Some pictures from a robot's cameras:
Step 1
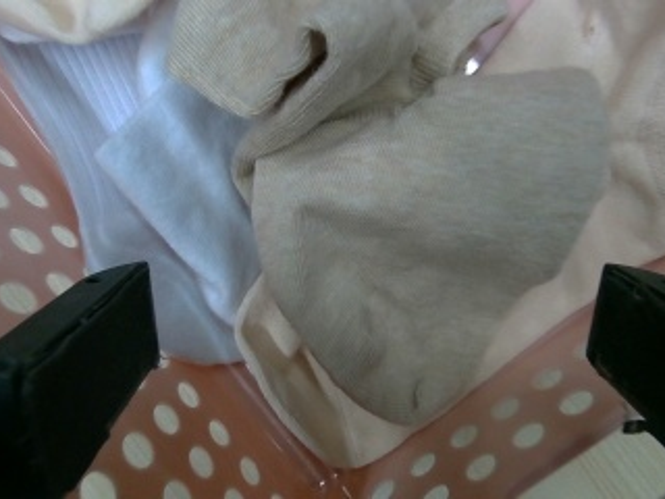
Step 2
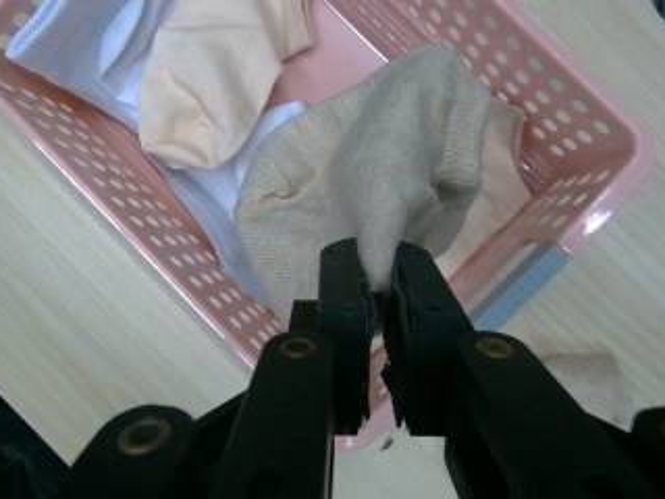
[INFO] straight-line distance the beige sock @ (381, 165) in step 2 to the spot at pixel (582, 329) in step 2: 249 millimetres
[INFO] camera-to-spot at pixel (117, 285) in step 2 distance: 318 millimetres
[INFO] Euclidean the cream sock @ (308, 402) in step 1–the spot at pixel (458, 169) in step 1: 87 millimetres
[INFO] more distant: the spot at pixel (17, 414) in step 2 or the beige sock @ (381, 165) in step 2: the spot at pixel (17, 414) in step 2
